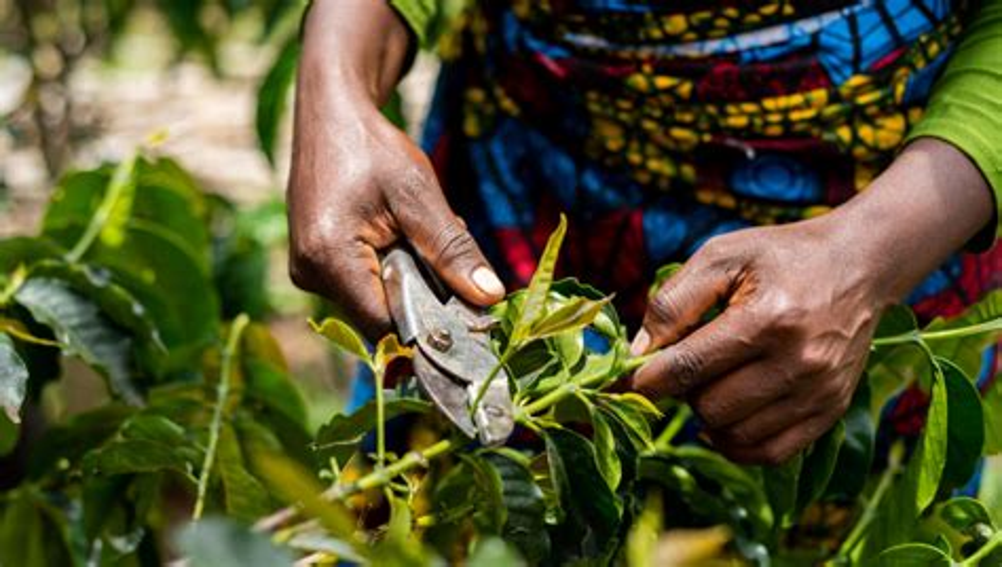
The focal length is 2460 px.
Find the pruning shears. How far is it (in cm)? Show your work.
Pixel: (449, 350)
Edges: (392, 248), (502, 443)
Apparent size = √((502 − 392)² + (443 − 248)²) = 224 px
True size ≈ 9.0 cm
Distance from the camera = focal length × true size / apparent size = 2460 × 9.0 / 224 = 98.8 cm
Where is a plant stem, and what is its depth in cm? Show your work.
Pixel: (218, 409)
Edges: (195, 519), (242, 314)
Apparent size = √((242 − 195)² + (519 − 314)²) = 210 px
True size ≈ 10.7 cm
Distance from the camera = focal length × true size / apparent size = 2460 × 10.7 / 210 = 125.3 cm
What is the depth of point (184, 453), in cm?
111.0
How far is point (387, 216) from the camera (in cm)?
105.6
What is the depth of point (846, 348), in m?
1.033
